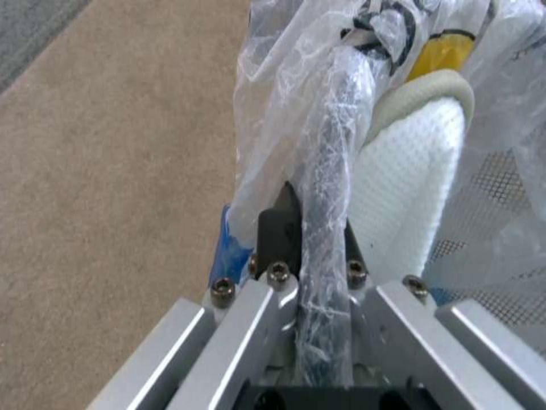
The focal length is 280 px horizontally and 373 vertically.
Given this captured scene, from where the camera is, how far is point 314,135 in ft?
0.32

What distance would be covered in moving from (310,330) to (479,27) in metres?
0.13

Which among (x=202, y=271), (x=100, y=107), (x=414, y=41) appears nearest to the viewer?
(x=414, y=41)

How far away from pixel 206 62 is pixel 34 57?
290mm

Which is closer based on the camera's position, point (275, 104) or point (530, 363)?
point (530, 363)

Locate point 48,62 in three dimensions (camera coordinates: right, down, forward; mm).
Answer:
(-384, -185, 470)

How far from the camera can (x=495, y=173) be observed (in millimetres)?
186

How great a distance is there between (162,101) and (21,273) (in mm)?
276

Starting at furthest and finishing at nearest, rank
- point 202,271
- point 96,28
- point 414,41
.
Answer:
1. point 96,28
2. point 202,271
3. point 414,41

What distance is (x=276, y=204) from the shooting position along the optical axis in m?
0.12

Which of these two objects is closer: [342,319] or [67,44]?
[342,319]

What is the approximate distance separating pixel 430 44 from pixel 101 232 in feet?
1.39

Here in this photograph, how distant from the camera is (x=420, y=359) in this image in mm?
68

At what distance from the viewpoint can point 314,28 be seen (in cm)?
11.4

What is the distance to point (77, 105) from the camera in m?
0.45

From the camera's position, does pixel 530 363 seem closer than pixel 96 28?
Yes

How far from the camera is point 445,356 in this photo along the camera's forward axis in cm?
6.3

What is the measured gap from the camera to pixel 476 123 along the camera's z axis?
0.18 m

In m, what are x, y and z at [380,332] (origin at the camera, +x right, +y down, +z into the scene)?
(0.032, 0.028, 0.083)

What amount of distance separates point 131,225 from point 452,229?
39.8cm

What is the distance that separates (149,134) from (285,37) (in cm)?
39.2

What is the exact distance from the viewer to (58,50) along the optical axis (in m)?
0.48

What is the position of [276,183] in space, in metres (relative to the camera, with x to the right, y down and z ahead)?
(0.002, -0.008, 0.130)
